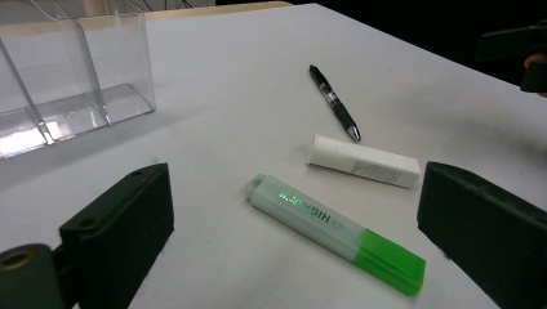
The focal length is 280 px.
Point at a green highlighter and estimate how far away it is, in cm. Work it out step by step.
Pixel: (370, 251)
Edge pixels: (251, 183), (422, 281)
Size in the image = sqrt((422 - 251)**2 + (281 - 183)**2) = 197 px
Actual size ~ 11.9 cm
Depth = focal length * actual size / size in the image = 280 * 11.9 / 197 = 16.9 cm
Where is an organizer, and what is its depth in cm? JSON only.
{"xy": [76, 84], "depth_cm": 19.8}
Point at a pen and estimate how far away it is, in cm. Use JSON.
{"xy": [334, 103], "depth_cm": 30.0}
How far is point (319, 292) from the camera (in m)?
0.158
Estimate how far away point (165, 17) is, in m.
0.487
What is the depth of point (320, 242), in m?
0.176
